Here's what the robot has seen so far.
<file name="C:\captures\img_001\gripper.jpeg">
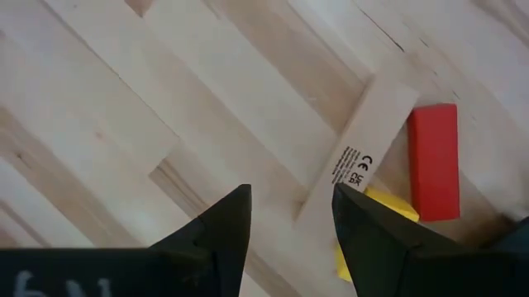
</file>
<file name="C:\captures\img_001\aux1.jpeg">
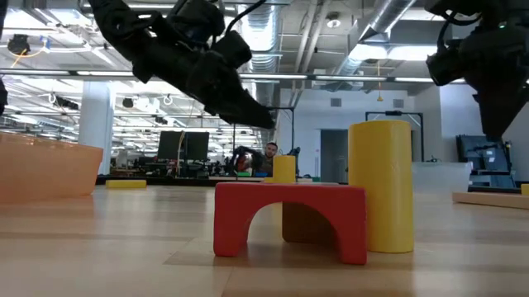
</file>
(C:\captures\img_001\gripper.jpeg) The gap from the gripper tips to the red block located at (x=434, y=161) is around 11.3 centimeters.
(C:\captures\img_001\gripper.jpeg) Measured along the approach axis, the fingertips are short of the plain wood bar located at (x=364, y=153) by 6.8 centimeters.
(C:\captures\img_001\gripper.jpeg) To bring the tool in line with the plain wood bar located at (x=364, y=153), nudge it right.
